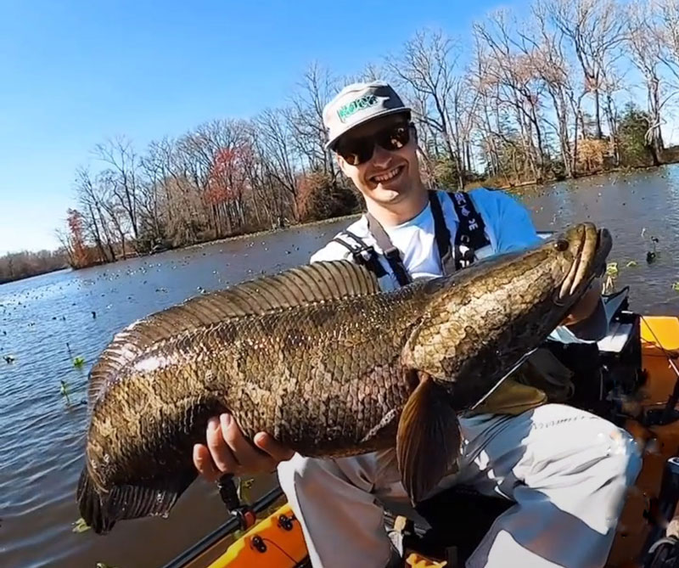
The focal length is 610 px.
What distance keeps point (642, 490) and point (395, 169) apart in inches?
73.9

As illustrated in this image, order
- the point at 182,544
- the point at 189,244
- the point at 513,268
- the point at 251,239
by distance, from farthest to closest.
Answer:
the point at 189,244 > the point at 251,239 > the point at 182,544 > the point at 513,268

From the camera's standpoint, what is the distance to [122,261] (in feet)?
163

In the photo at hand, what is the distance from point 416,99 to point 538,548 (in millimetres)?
47335

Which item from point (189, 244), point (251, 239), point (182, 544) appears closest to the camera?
point (182, 544)

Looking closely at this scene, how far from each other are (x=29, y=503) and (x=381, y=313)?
18.1 ft

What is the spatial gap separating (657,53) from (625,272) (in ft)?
118

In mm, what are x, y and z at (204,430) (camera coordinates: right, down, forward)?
(-488, 526, 2201)

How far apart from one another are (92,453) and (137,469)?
230 millimetres

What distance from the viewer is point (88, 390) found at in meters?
2.50

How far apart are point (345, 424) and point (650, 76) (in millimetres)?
44898

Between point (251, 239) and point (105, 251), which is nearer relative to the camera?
point (251, 239)

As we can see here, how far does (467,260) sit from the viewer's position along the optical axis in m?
2.85

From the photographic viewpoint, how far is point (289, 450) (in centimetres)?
219

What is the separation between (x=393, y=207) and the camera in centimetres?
304

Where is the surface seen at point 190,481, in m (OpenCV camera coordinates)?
(-0.59, 0.79, 2.43)

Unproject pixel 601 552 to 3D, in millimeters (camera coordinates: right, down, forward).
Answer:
(922, 945, 2152)

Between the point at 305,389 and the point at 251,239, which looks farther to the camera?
the point at 251,239

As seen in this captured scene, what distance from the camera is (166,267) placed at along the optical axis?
3088 centimetres

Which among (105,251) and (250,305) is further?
(105,251)

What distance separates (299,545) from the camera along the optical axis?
3.14 meters

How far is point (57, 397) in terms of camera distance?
9.31m

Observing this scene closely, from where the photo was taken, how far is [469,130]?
4788 centimetres
